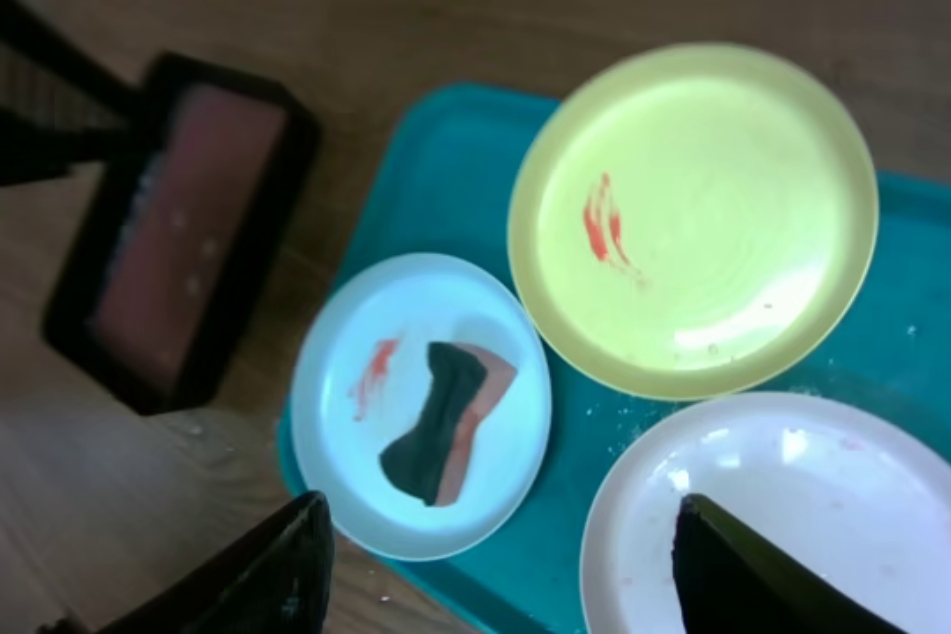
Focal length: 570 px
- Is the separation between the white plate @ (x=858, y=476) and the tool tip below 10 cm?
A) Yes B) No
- B
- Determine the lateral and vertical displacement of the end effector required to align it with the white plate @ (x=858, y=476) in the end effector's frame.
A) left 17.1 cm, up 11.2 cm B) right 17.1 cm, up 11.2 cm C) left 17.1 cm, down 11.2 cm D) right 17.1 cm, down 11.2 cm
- D
